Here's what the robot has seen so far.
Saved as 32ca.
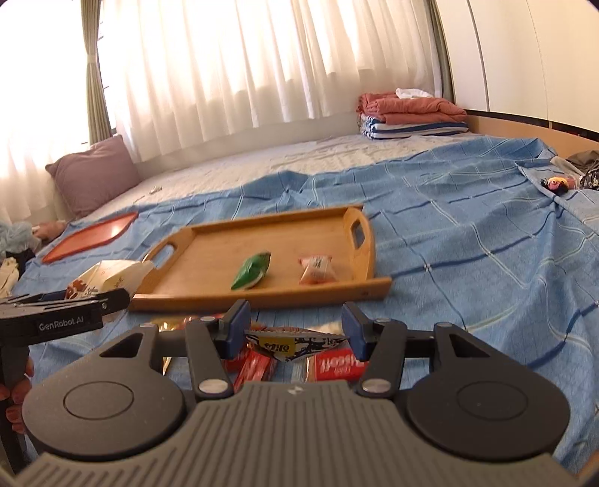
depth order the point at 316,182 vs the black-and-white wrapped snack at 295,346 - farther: The point at 316,182
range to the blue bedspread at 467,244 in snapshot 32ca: 0.33 m
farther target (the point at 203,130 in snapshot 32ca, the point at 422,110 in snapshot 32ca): The point at 203,130 in snapshot 32ca
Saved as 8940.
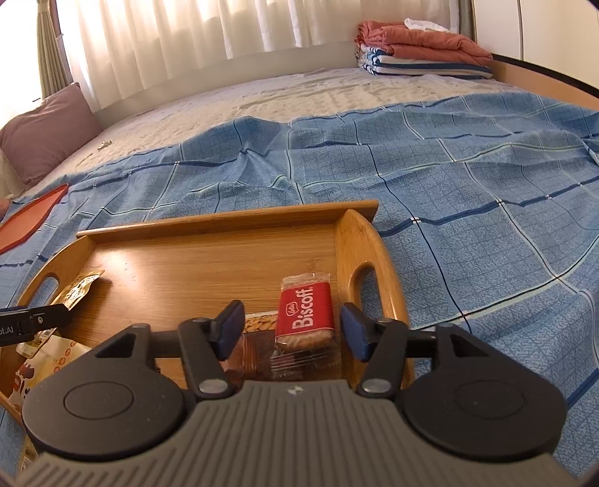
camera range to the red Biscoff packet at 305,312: 0.16 m
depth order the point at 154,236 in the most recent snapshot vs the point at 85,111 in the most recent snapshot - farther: The point at 85,111 in the most recent snapshot
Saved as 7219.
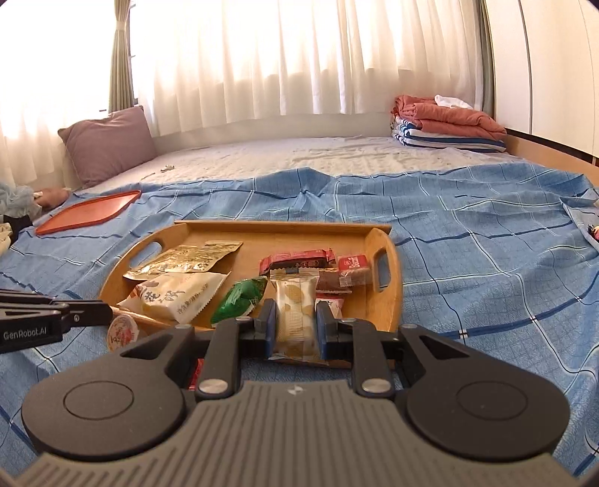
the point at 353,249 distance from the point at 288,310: 0.27 m
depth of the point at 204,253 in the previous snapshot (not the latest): 0.25 m
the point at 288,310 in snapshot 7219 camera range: 0.13 m
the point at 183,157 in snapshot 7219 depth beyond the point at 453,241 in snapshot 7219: 1.01 m
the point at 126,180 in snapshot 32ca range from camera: 1.53 m
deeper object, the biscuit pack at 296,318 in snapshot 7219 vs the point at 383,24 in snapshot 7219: The point at 383,24 in snapshot 7219
